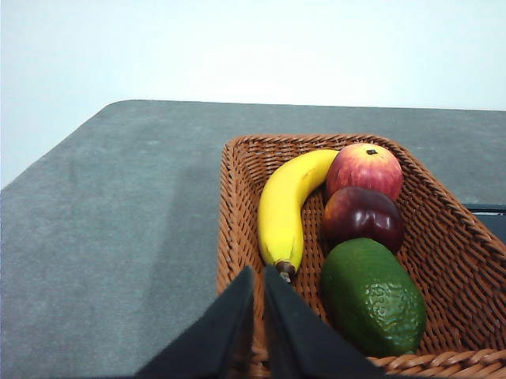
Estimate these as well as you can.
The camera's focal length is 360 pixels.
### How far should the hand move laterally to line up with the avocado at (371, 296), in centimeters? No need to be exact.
right by 7 cm

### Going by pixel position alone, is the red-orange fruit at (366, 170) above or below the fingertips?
above

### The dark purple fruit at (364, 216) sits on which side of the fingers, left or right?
right

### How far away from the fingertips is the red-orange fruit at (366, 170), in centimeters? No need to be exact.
approx. 23 cm

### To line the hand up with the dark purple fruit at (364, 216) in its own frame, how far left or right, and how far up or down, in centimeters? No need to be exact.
right by 8 cm and down by 5 cm

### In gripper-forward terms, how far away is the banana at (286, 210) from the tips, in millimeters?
approx. 168 mm

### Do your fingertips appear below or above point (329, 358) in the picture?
above

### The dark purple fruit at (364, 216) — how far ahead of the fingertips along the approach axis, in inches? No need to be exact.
approx. 6 in

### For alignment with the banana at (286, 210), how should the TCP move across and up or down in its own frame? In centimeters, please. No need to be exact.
right by 2 cm and down by 5 cm

